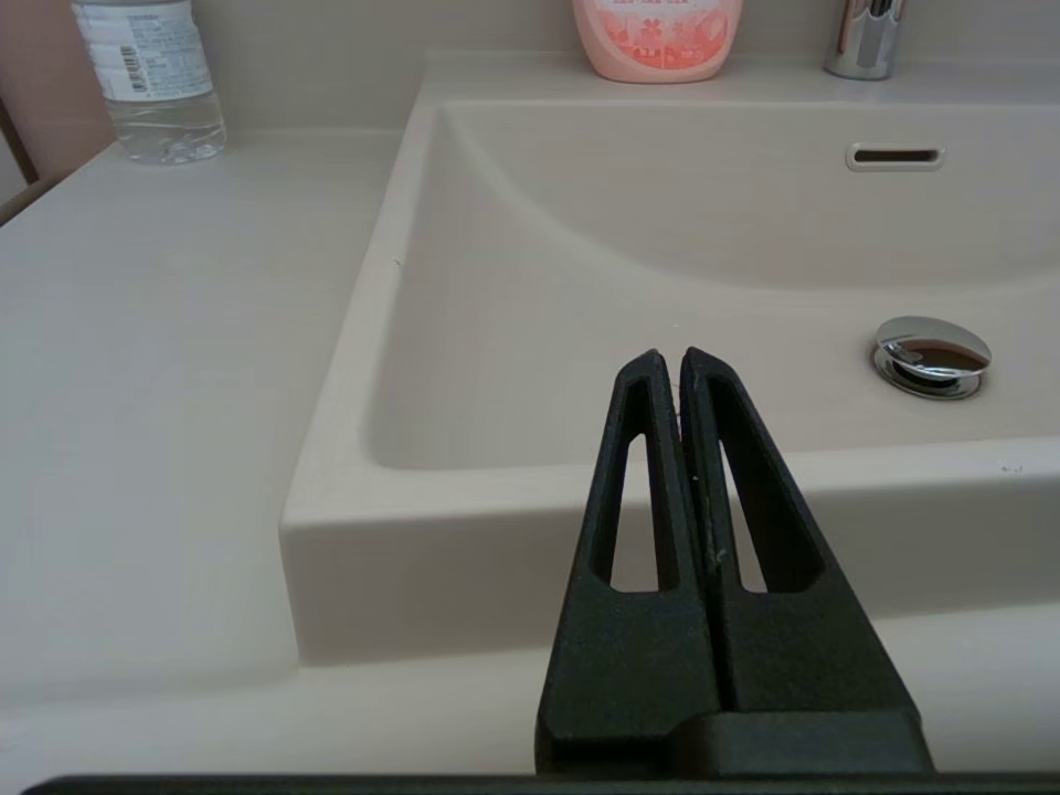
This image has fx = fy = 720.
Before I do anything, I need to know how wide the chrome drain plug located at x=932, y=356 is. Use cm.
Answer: Looks like 6.5 centimetres.
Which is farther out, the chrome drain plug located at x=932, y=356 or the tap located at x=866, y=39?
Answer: The tap is further away.
